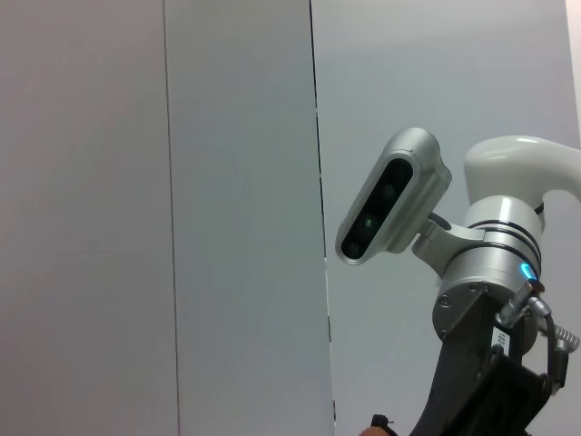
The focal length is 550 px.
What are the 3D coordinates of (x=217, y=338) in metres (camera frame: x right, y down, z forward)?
(-0.081, 0.142, 0.666)

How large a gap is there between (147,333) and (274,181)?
335mm

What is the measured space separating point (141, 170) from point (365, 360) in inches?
20.63

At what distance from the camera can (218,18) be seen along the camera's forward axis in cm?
73.2

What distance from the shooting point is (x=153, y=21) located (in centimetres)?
62.0

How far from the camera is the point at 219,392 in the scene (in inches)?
26.02

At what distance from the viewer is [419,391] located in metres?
0.876

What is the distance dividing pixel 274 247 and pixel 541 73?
46.9 cm

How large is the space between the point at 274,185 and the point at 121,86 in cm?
30.8

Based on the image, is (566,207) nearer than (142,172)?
No

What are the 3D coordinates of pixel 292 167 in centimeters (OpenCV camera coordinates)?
(1.3, -8.3, 87.0)

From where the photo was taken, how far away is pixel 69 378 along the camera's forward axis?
1.546ft

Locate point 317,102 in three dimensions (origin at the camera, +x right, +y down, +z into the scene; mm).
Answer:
(57, -206, 963)

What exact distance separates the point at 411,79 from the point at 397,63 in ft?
0.124

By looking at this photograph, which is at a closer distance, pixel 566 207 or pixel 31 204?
pixel 31 204

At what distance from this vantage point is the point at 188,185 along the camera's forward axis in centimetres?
64.2

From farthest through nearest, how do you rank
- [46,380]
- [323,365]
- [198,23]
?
1. [323,365]
2. [198,23]
3. [46,380]

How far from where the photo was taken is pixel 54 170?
47.8 centimetres

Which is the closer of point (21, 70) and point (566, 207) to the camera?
point (21, 70)

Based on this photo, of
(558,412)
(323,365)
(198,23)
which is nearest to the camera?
(198,23)

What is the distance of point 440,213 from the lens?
872mm

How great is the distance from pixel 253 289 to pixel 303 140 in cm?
29.1

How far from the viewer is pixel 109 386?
1.670ft
